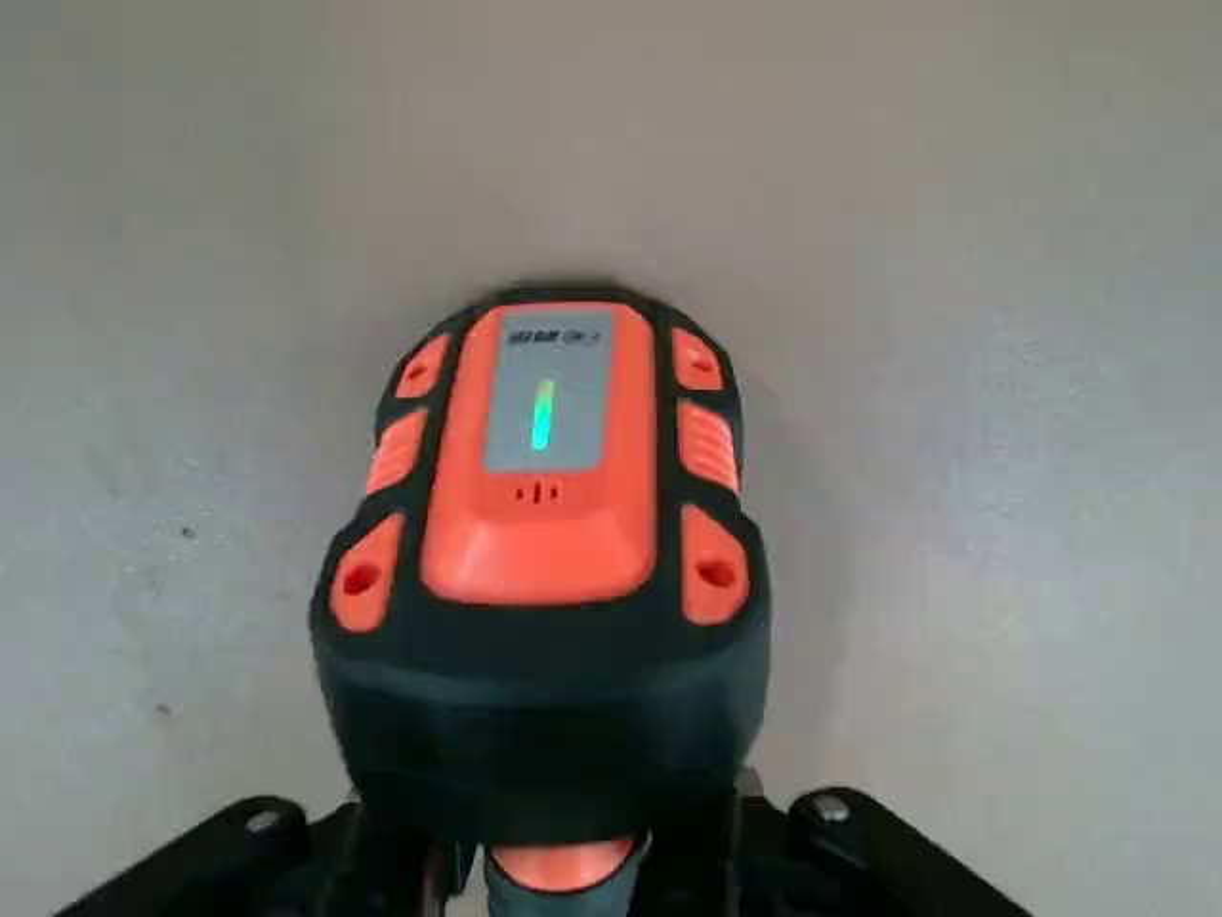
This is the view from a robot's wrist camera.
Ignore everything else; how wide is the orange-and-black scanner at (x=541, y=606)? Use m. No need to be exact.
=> 0.06
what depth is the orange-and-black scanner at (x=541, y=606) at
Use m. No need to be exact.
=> 0.10
